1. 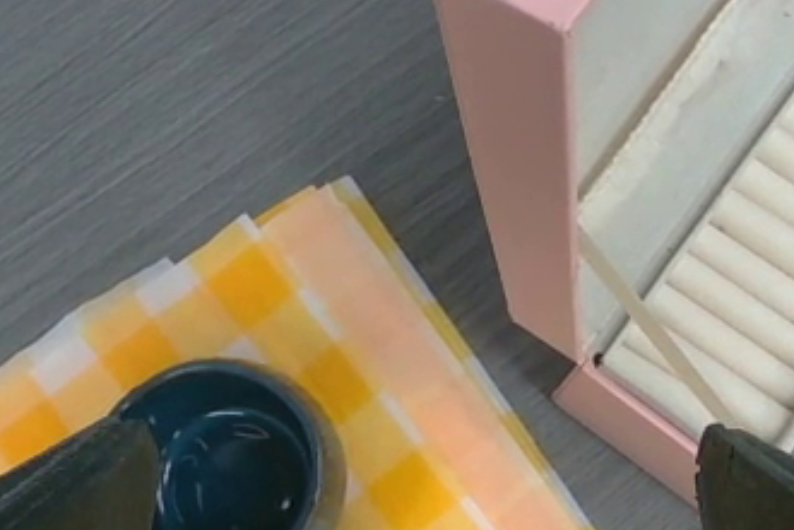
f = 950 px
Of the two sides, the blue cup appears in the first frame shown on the left.
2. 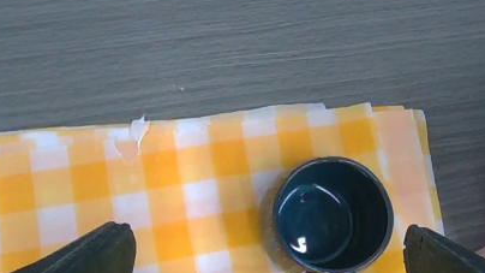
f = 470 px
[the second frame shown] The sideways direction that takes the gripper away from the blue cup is left.
